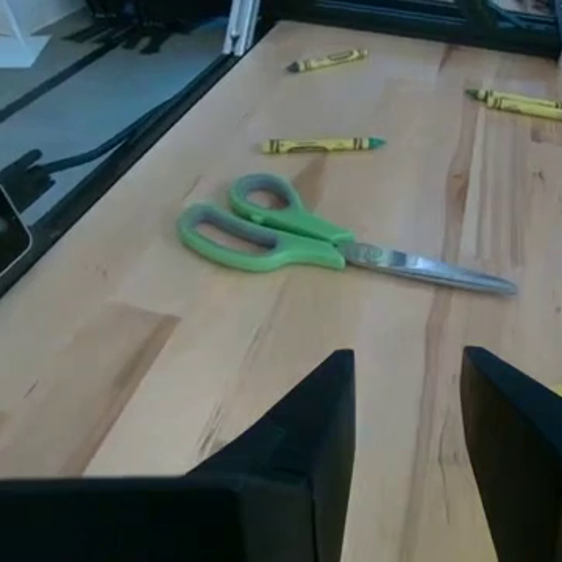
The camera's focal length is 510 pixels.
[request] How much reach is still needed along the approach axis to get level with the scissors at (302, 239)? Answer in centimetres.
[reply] 18.2
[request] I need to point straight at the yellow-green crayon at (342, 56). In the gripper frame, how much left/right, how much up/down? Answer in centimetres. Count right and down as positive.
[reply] [-2.5, -8.6]
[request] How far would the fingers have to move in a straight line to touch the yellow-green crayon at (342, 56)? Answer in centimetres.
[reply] 43.6
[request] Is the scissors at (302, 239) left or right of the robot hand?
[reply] left
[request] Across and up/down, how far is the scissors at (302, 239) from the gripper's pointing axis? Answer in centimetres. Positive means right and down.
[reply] [-4.2, 2.4]
